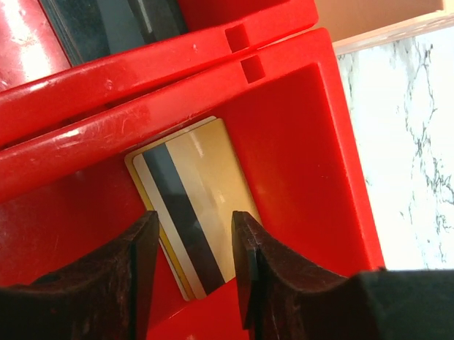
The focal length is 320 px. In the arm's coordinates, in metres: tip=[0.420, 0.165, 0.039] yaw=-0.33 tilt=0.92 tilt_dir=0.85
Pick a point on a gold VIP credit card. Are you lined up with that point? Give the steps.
Gold VIP credit card: pixel (186, 168)
Where the gripper would land if it went straight down: (182, 211)
Error right in the picture ≈ 0.002 m
Error up in the picture ≈ 0.022 m
Picture right, in the arm's axes = (cos(yaw), sin(yaw)) = (cos(-0.33), sin(-0.33)) = (0.946, -0.324)
Picture up, in the arm's axes = (-sin(yaw), cos(yaw)) = (0.324, 0.946)
Move = error right × picture right + error up × picture up = 0.002 × (0.946, -0.324) + 0.022 × (0.324, 0.946) = (0.009, 0.020) m
New position = tip + move = (0.420, 0.165) + (0.009, 0.020) = (0.429, 0.185) m
Length of the move = √(0.009² + 0.020²) = 0.022 m
Lined up (within 0.02 m)? 0.022 ≥ 0.02, so no
